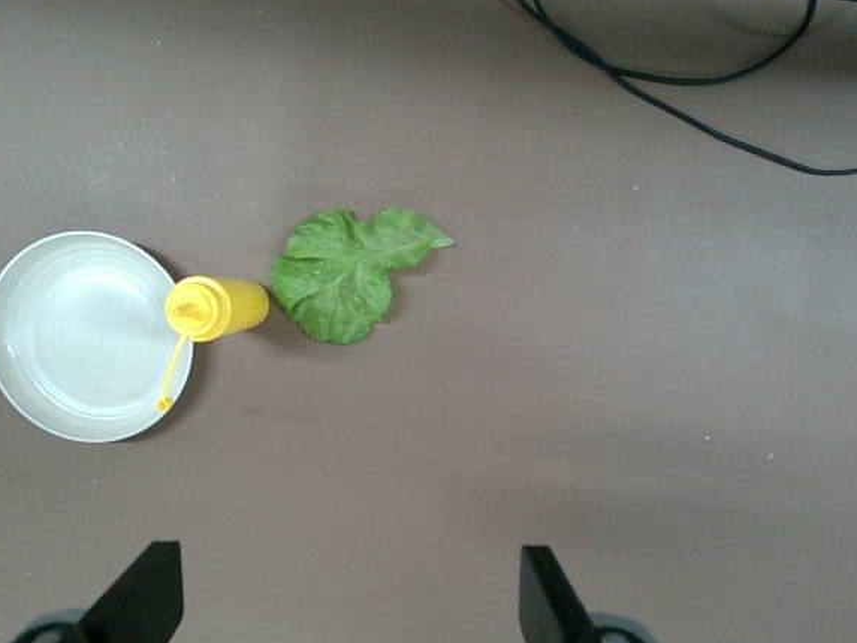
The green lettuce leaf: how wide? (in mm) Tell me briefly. About 145 millimeters.
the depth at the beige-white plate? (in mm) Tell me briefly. 558 millimeters.
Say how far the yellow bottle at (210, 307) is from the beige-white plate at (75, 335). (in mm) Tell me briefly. Straight line: 236 millimeters.
